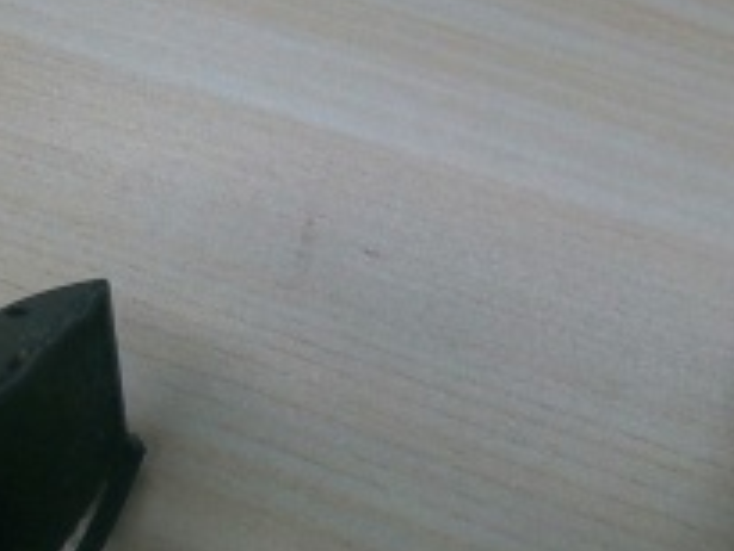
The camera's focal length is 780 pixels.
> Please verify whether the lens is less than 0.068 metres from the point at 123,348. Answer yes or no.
no
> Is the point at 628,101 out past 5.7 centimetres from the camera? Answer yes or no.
yes
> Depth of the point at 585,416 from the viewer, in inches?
roughly 4.0 inches
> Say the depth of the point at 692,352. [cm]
roughly 10.6 centimetres
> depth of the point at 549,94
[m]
roughly 0.126 metres
